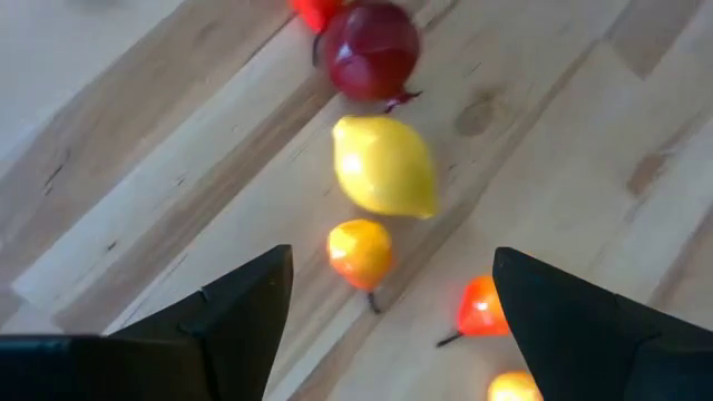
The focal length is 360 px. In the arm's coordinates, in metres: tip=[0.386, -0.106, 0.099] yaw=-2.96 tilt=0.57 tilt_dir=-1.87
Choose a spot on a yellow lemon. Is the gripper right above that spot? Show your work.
Yellow lemon: pixel (384, 167)
Spot straight below the gripper: (346, 263)
Error right in the image ~ 0.014 m
Error up in the image ~ 0.041 m
Image right, in the arm's axes = (cos(yaw), sin(yaw)) = (cos(-2.96), sin(-2.96)) = (-0.984, -0.181)
Image up, in the arm's axes = (-sin(yaw), cos(yaw)) = (0.181, -0.984)
Move = error right * image right + error up * image up = 0.014 * (-0.984, -0.181) + 0.041 * (0.181, -0.984) = (-0.006, -0.043) m
Goal = tip + move = (0.386, -0.106) + (-0.006, -0.043) = (0.380, -0.149) m
Distance to move = sqrt((-0.006)**2 + (-0.043)**2) = 0.043 m
Lined up (within 0.02 m)? 0.043 >= 0.02, so no
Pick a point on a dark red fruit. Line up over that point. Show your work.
Dark red fruit: pixel (372, 50)
Spot straight below the gripper: (346, 263)
Error right in the image ~ 0.007 m
Error up in the image ~ 0.091 m
Image right, in the arm's axes = (cos(yaw), sin(yaw)) = (cos(-2.96), sin(-2.96)) = (-0.984, -0.181)
Image up, in the arm's axes = (-sin(yaw), cos(yaw)) = (0.181, -0.984)
Move = error right * image right + error up * image up = 0.007 * (-0.984, -0.181) + 0.091 * (0.181, -0.984) = (0.010, -0.091) m
Goal = tip + move = (0.386, -0.106) + (0.010, -0.091) = (0.396, -0.197) m
Distance to move = sqrt(0.010**2 + (-0.091)**2) = 0.092 m
Lined up before moving (within 0.02 m)? 0.092 >= 0.02, so no
